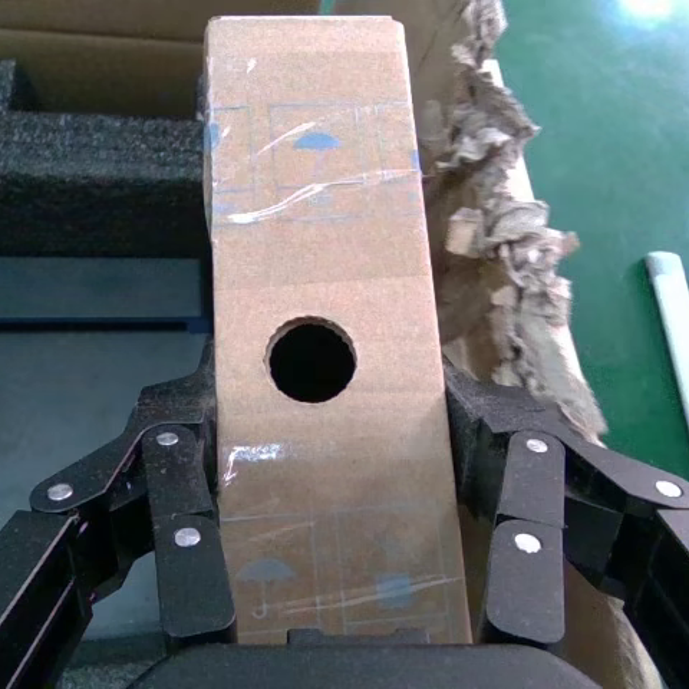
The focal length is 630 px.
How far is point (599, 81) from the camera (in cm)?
132.1
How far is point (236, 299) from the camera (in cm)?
13.5
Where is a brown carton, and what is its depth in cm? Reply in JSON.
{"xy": [342, 546], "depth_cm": 12.6}
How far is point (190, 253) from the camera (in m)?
0.371
